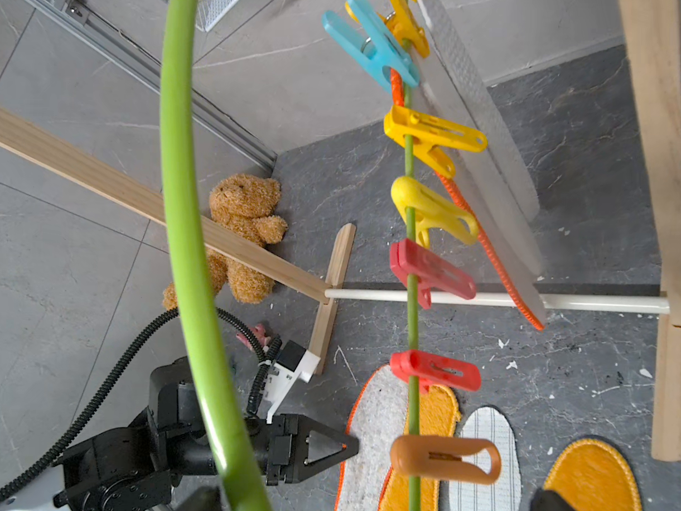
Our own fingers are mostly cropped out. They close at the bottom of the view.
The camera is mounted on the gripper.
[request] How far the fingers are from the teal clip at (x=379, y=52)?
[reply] approximately 19 centimetres
